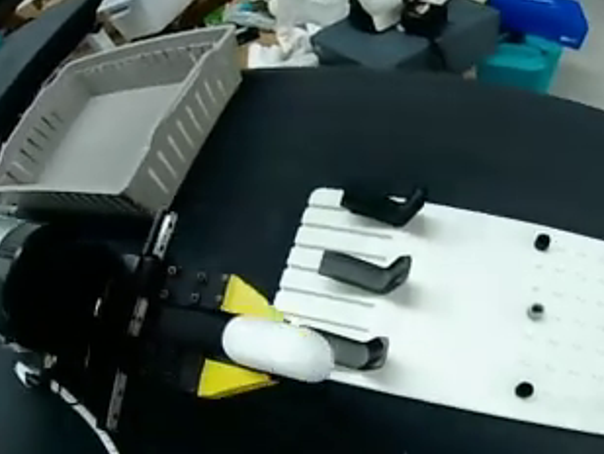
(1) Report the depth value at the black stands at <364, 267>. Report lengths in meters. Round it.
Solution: Approx. 0.30 m.
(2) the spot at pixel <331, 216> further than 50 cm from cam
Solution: Nope.
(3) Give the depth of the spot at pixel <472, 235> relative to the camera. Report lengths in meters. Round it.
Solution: Approx. 0.31 m.
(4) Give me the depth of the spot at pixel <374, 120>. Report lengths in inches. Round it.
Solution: Approx. 16 in.
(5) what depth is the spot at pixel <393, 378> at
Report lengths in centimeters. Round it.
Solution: Approx. 27 cm.
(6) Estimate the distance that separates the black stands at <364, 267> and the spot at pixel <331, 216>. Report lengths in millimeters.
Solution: Approx. 72 mm.
